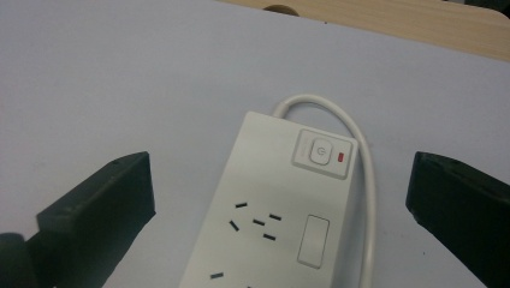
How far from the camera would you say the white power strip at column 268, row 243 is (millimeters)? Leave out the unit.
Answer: 161
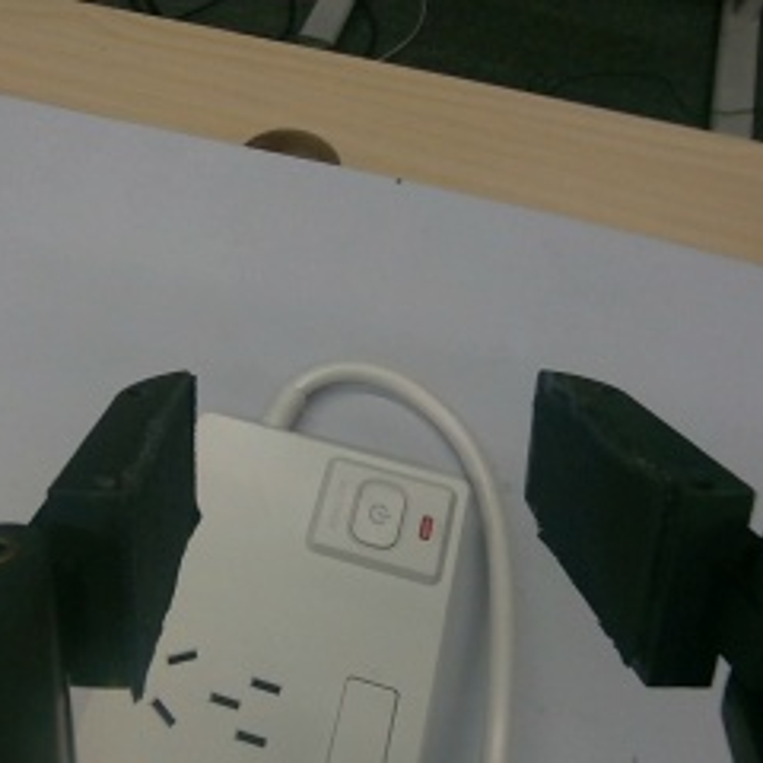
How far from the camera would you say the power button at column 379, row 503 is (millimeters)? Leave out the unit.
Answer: 198
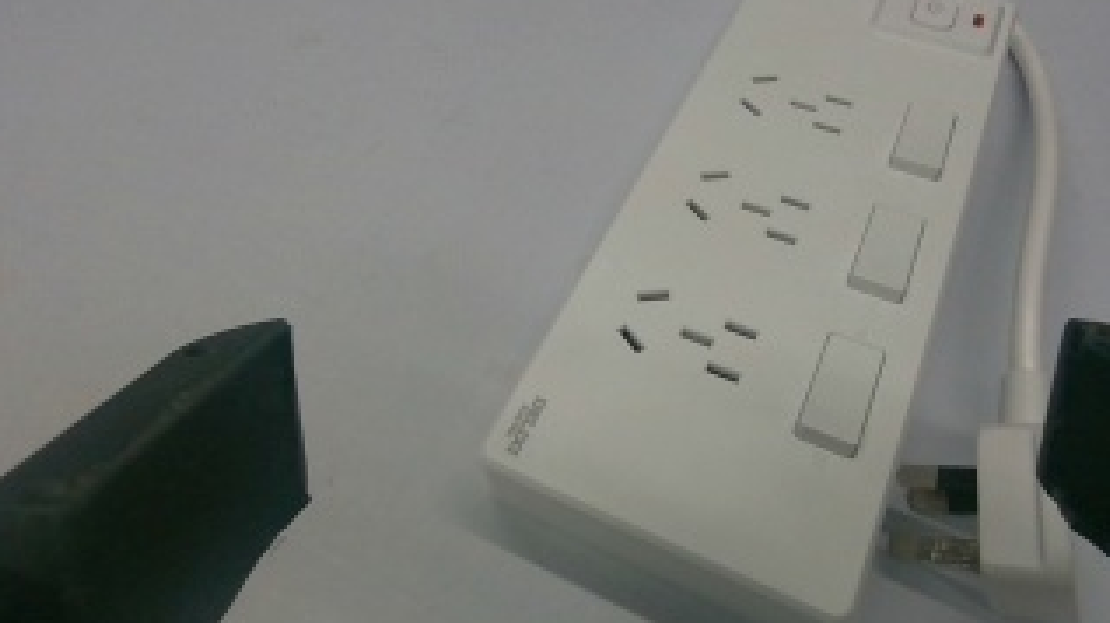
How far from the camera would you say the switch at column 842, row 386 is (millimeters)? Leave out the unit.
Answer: 175
